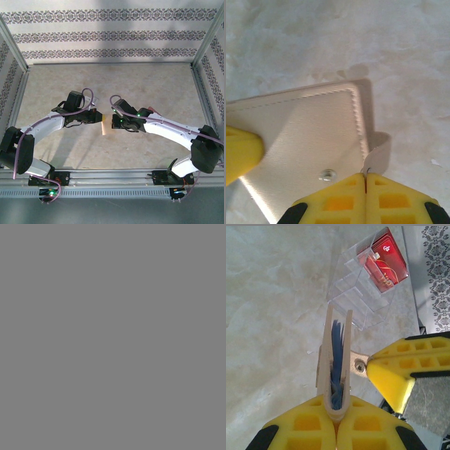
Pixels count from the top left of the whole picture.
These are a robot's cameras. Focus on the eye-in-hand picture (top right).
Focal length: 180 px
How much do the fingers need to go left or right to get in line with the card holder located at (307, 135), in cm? 3cm left.
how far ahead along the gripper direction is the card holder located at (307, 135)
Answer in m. Around 0.01m.
